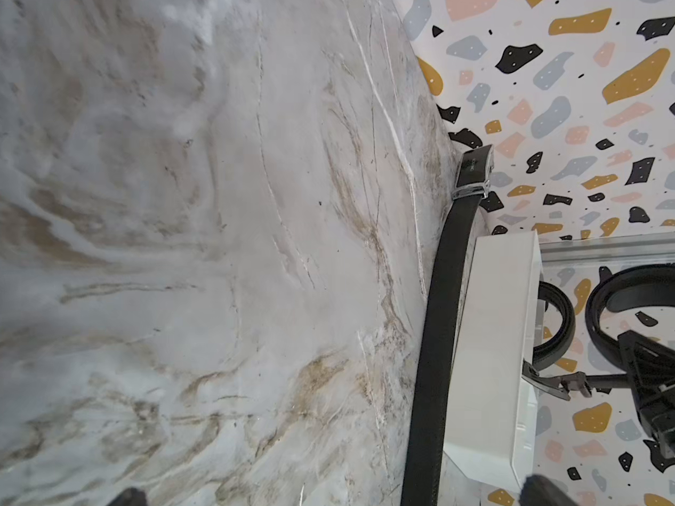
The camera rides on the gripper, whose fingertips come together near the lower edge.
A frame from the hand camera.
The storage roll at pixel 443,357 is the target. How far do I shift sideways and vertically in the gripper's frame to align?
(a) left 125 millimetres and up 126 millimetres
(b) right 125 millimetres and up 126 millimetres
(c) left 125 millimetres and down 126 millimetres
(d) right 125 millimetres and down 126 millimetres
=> (d) right 125 millimetres and down 126 millimetres
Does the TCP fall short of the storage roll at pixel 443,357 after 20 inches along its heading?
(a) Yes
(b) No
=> (b) No
